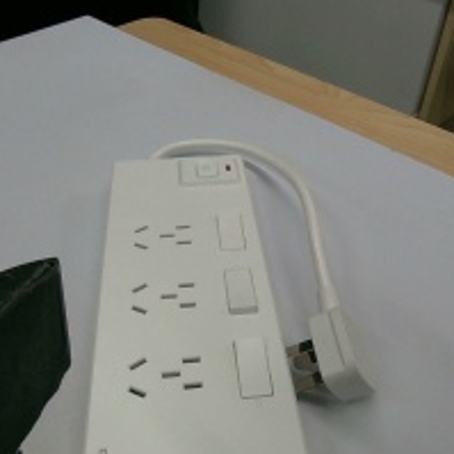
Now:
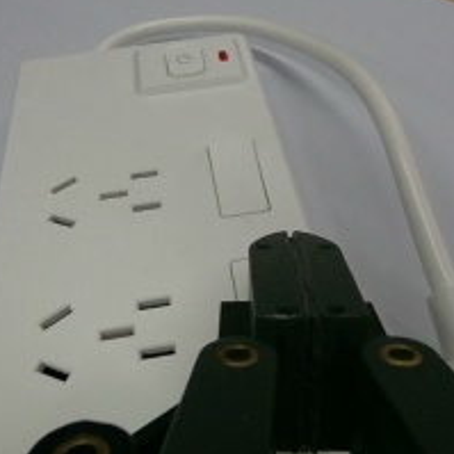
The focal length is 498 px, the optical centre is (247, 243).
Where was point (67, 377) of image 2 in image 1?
[146, 312]
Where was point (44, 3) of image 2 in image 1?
[117, 121]
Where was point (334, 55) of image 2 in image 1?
[289, 172]
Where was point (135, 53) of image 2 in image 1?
[179, 162]
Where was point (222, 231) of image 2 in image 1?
[221, 256]
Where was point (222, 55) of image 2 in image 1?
[227, 167]
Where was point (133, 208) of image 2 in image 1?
[177, 243]
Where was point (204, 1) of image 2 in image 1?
[218, 127]
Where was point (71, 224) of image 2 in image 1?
[146, 248]
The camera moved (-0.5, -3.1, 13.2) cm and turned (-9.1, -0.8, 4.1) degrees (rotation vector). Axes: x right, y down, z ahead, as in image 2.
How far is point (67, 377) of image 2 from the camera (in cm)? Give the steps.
Match in image 1: (146, 312)
Lens distortion: small
With the camera's turn undone = (146, 312) rotated by (9.1, 0.8, -4.1) degrees = (157, 239)
Parallax in y = 239 − 377 = -138 px
Pixels from centre = 239 − 243 = -4 px
Depth = (focal length × move down − pixels from centre × move ahead) / parallax = (498 × (-3.1) − (-4) × 13.2) / (-138) = (-1543.8 − (-52.8)) / (-138) = -1491 / (-138) = 10.8 cm
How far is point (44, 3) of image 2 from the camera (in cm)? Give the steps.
Match in image 1: (117, 121)
Lens distortion: small
With the camera's turn undone = (117, 121) rotated by (9.1, 0.8, -4.1) degrees = (106, 44)
Parallax in x = 106 − 44 = 62 px
Pixels from centre = 106 − 247 = -141 px
Depth = (focal length × move right − pixels from centre × move ahead) / parallax = (498 × (-0.5) − (-141) × 13.2) / 62 = (-249 − (-1861.2)) / 62 = 1612.2 / 62 = 26.0 cm
